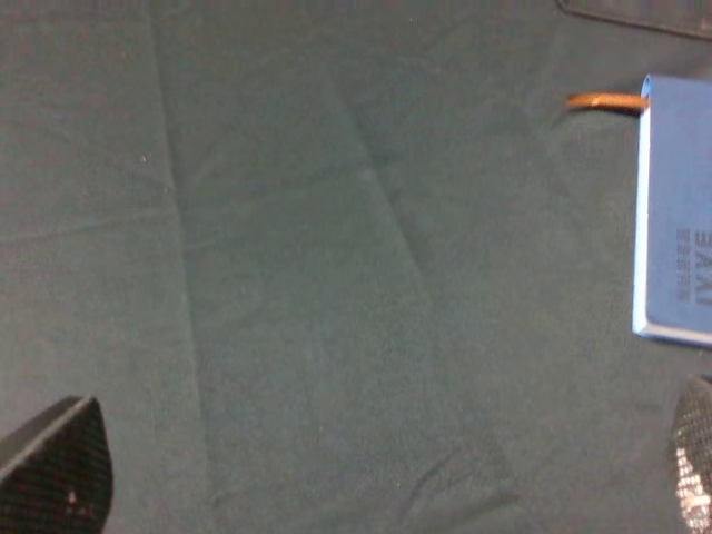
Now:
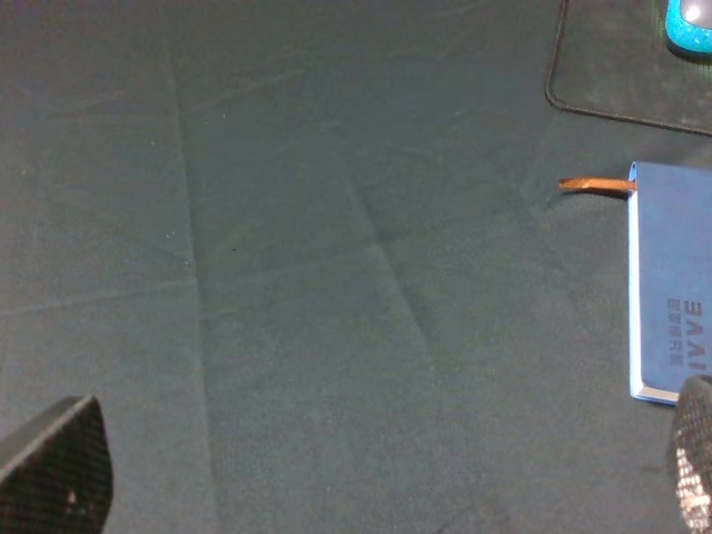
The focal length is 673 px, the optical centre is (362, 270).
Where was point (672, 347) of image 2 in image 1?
[679, 282]
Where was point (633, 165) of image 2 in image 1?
[647, 79]
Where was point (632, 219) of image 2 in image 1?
[643, 141]
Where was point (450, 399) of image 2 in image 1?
[445, 336]
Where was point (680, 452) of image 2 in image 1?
on the gripper
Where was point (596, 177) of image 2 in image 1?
[607, 92]
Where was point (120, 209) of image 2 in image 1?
[92, 130]
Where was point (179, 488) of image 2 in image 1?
[168, 429]
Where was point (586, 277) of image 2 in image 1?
[592, 204]
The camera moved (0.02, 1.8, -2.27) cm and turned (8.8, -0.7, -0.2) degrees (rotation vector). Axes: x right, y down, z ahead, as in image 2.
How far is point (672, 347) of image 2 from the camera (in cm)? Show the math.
Match in image 1: (679, 282)
Lens distortion: small
Corrected for the turn = (679, 282) rotated by (-8.8, 0.7, 0.2) degrees = (694, 388)
Parallax in y = 388 − 347 = 41 px
Pixels from centre = 388 − 270 = 118 px
Depth = (focal length × move down − pixels from centre × move ahead) ÷ parallax = (673 × 1.8 − 118 × (-2.27)) ÷ 41 = (1211.4 − (-267.86)) ÷ 41 = 1479.26 ÷ 41 = 36.1 cm
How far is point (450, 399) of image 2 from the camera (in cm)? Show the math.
Match in image 1: (445, 336)
Lens distortion: small
Corrected for the turn = (445, 336) rotated by (-8.8, 0.7, 0.2) degrees = (455, 443)
Parallax in y = 443 − 399 = 44 px
Pixels from centre = 443 − 270 = 173 px
Depth = (focal length × move down − pixels from centre × move ahead) ÷ parallax = (673 × 1.8 − 173 × (-2.27)) ÷ 44 = (1211.4 − (-392.71)) ÷ 44 = 1604.11 ÷ 44 = 36.5 cm
